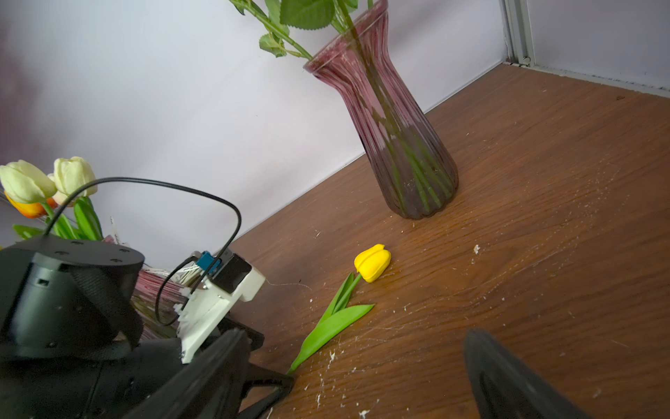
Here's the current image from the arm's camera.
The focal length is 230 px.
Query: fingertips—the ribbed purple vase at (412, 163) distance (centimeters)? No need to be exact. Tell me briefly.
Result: I estimate 22cm.
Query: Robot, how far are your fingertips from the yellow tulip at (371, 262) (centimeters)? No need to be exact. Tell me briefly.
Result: Around 20cm to the yellow tulip at (371, 262).
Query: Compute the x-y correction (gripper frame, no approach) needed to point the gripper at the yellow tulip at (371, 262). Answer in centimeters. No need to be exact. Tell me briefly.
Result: It's 3cm right and 9cm down in the gripper's frame.
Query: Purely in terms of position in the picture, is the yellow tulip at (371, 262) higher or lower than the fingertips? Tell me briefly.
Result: In the picture, the yellow tulip at (371, 262) appears higher than the fingertips.
